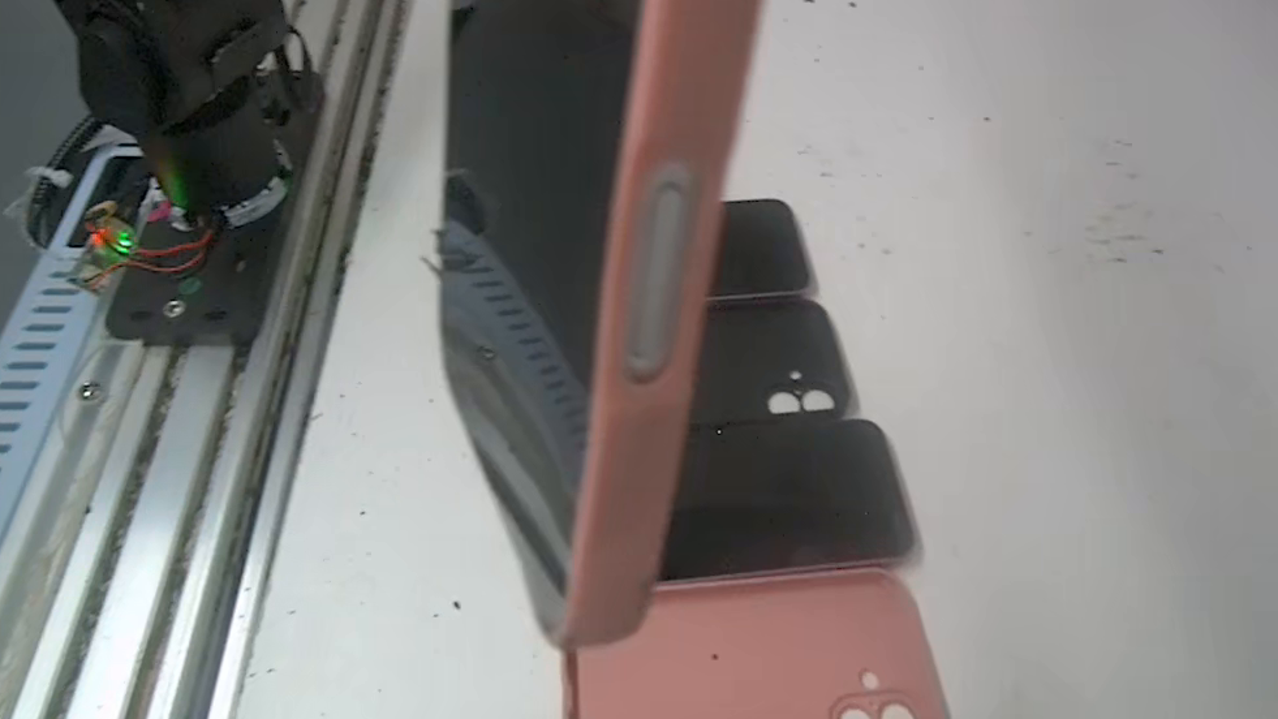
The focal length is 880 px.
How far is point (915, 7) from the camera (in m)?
0.669
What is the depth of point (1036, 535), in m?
0.413
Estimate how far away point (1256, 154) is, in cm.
59.6
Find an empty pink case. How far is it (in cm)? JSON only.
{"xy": [751, 693], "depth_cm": 35.8}
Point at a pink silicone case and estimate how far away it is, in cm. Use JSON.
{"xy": [683, 117], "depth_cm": 7.2}
